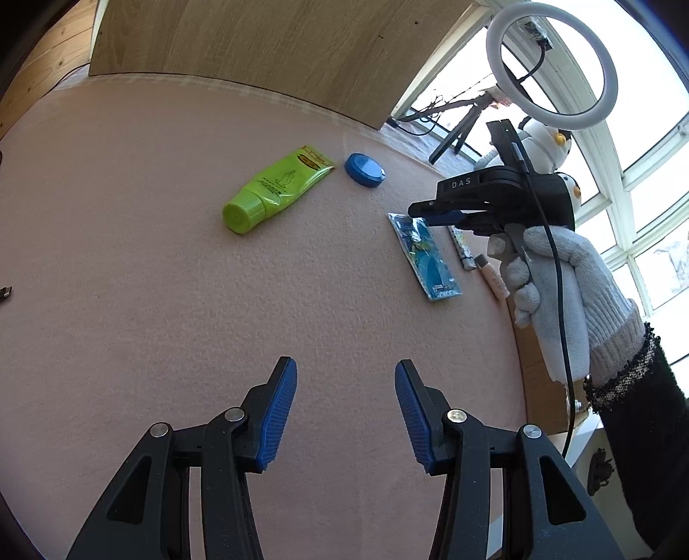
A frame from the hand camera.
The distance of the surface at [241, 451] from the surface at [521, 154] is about 26.9 cm.
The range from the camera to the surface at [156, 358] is 12.7 cm.
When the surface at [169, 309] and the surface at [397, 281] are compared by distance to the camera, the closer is the surface at [169, 309].
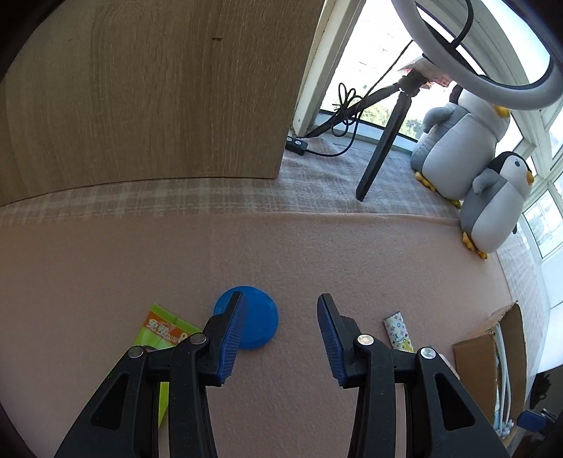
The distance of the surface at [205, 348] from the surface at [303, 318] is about 11.4 cm.
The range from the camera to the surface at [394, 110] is 21.4 cm.
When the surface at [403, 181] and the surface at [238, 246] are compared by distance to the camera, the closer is the surface at [238, 246].
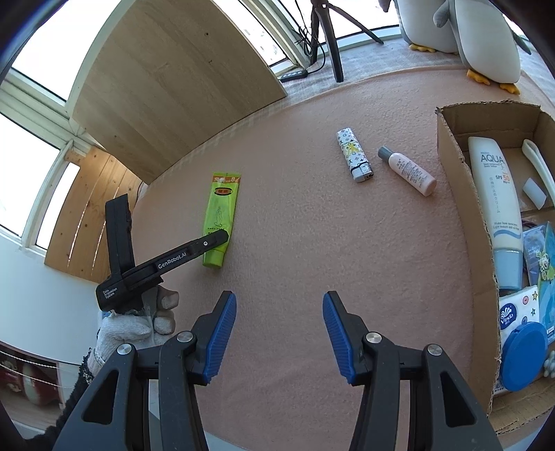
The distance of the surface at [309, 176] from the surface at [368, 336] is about 21.5 cm.
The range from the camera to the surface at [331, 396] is 15.6 cm.
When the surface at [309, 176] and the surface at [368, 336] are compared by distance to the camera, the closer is the surface at [368, 336].
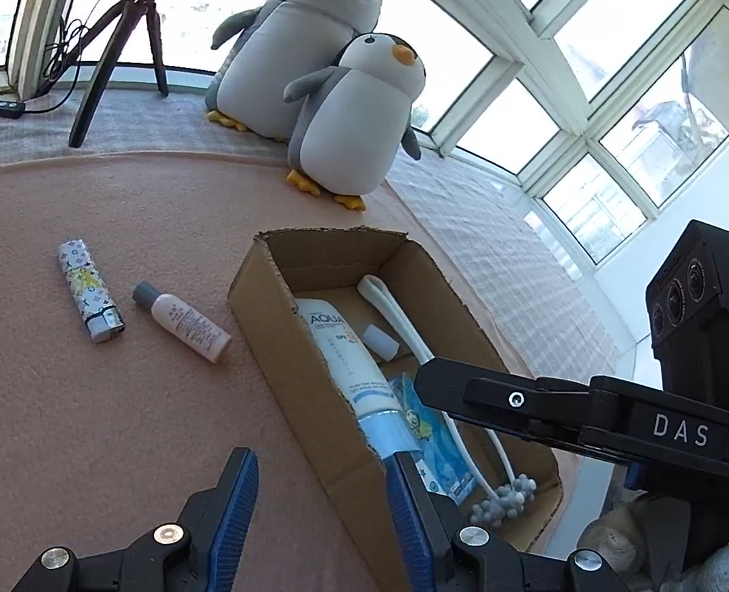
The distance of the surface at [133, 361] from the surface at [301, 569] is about 15.7 cm.
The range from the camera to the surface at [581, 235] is 147.6 cm.
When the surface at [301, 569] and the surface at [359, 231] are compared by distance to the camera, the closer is the surface at [301, 569].
